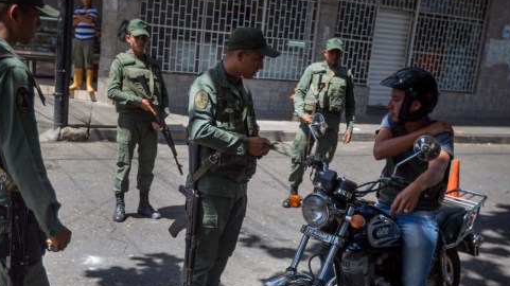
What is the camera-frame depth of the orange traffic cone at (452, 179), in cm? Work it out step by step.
Edge pixels: (454, 159), (453, 196)
Actual span parallel to the image plane ≈ 28.2 cm
Span in pixels = √((454 − 453)² + (196 − 159)²) = 37 px
Focal length ≈ 610 px
Depth = focal length × actual span / span in pixels = 610 × 28.2 / 37 = 464.9 cm
